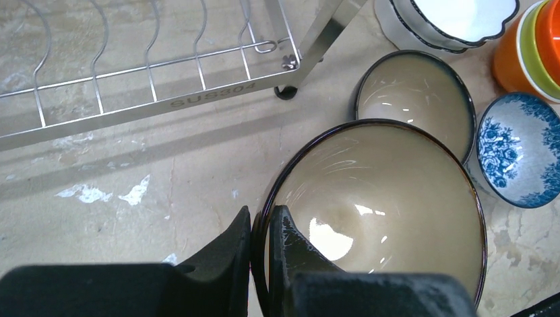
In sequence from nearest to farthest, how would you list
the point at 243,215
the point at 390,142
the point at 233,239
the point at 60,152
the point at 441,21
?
the point at 233,239
the point at 243,215
the point at 390,142
the point at 60,152
the point at 441,21

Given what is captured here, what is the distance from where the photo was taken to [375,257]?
0.189m

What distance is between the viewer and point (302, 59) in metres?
0.217

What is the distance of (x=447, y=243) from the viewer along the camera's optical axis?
0.554ft

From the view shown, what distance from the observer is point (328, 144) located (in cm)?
14.4

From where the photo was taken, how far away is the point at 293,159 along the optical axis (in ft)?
0.425

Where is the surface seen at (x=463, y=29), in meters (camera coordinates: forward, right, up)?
(0.319, 0.205, 0.143)

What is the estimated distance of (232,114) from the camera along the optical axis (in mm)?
283

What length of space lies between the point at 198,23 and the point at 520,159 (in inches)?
15.20

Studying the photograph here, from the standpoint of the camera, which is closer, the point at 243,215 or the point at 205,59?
the point at 243,215

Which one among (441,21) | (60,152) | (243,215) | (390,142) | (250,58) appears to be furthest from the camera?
(441,21)

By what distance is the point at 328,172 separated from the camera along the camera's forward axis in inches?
6.50

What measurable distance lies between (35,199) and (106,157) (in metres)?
0.063

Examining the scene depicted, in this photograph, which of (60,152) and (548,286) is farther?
(548,286)

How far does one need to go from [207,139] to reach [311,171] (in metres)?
0.149

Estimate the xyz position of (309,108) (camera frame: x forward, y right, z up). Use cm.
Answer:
(30.1, 3.1, 5.2)

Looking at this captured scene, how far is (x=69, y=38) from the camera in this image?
25.7cm

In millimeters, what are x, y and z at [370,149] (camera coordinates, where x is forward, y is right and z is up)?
(159, 50, 5)

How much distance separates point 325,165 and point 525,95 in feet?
0.908

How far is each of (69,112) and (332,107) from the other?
0.245 meters

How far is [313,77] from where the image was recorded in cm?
30.6

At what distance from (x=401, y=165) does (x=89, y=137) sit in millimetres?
254
